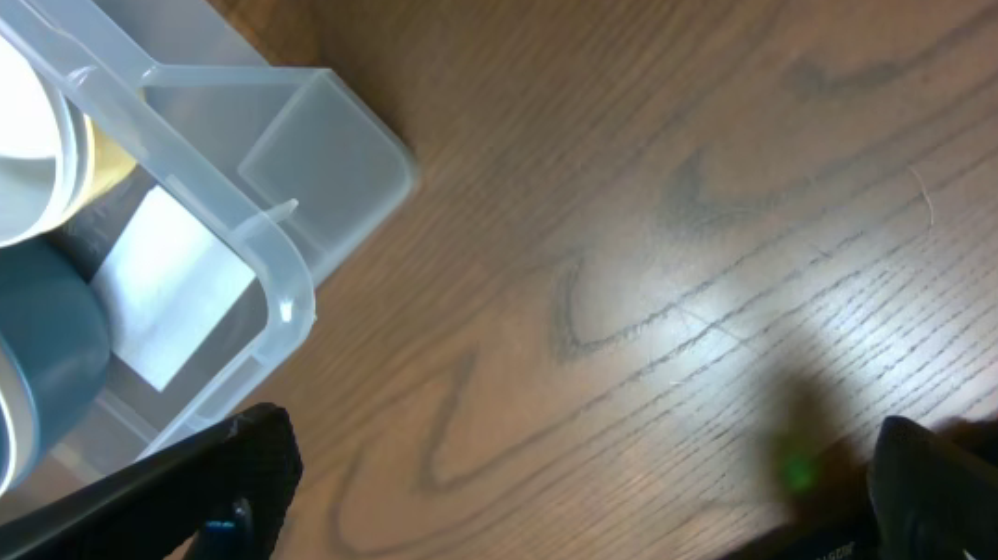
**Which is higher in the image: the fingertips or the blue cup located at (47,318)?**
In the image, the blue cup located at (47,318) appears higher than the fingertips.

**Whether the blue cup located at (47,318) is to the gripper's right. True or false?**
false

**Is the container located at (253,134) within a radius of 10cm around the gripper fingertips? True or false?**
false

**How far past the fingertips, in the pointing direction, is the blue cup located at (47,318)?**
Estimated 18.1cm.

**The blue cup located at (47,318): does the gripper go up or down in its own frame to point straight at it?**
It's down.

